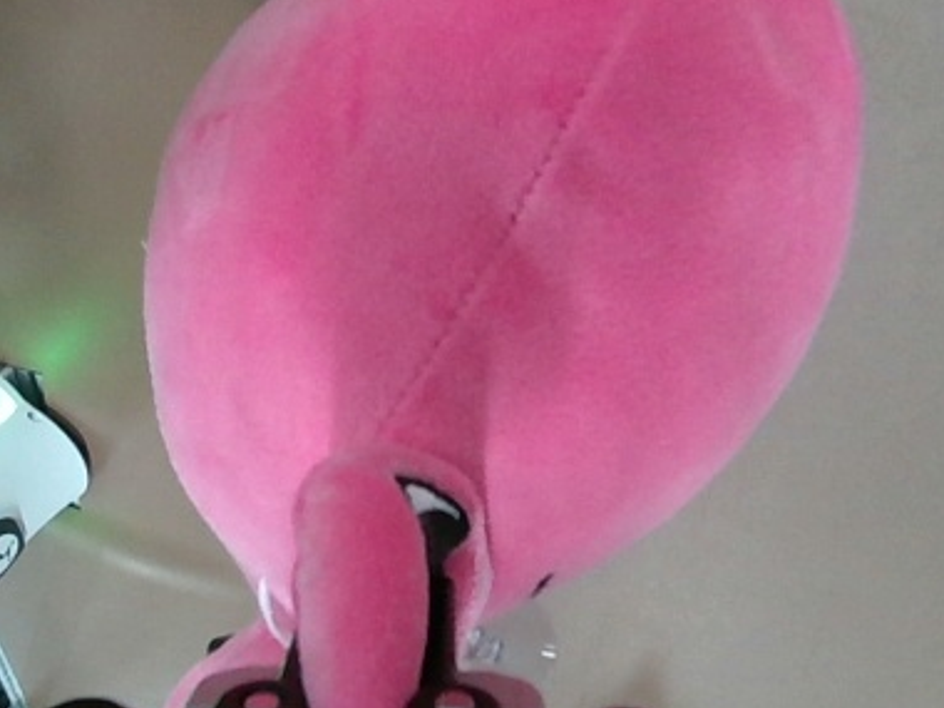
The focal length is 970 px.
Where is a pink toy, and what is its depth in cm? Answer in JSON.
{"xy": [503, 212], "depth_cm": 16.3}
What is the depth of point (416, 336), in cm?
15.6
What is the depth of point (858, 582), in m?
0.694
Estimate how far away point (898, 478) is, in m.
0.625
